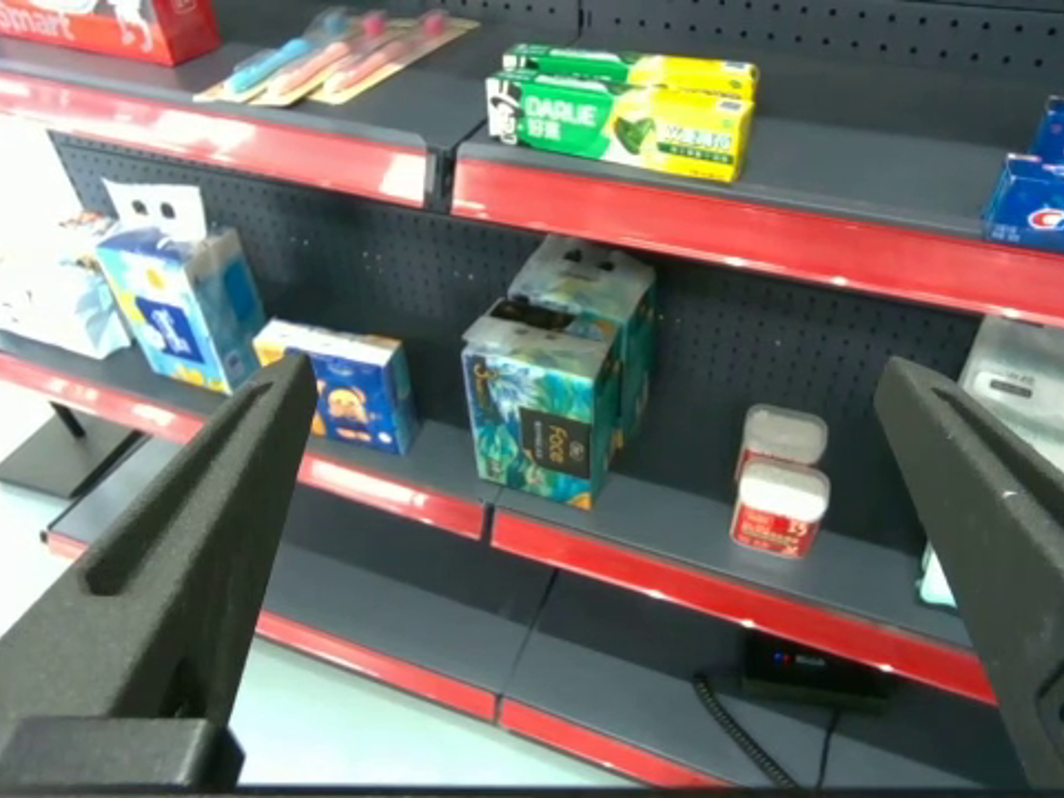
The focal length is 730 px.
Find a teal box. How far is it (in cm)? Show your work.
Location: (180, 280)
Opposite edges: (163, 233), (215, 388)
Size in pixels = sqrt((215 - 163)^2 + (388 - 233)^2) = 163 px
Actual size ≈ 18.2 cm
Depth = focal length * actual size / size in pixels = 730 * 18.2 / 163 = 81.5 cm
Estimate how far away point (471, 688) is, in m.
0.950
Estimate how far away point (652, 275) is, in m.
0.744
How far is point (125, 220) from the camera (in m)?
0.811
